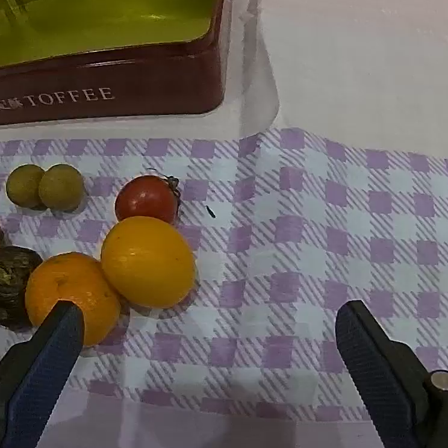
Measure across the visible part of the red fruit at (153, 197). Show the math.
Actual span ≈ 2.9 cm
Edges: (117, 196), (179, 199)
Apparent span = √((179 − 117)² + (199 − 196)²) = 62 px
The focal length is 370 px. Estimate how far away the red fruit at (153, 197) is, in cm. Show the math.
Depth = focal length × actual span / apparent span = 370 × 2.9 / 62 = 17.3 cm
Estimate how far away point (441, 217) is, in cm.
16.6
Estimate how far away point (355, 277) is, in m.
0.157
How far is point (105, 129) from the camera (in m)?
0.213
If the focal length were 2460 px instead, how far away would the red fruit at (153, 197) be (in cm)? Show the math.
Depth = focal length × actual span / apparent span = 2460 × 2.9 / 62 = 115.1 cm
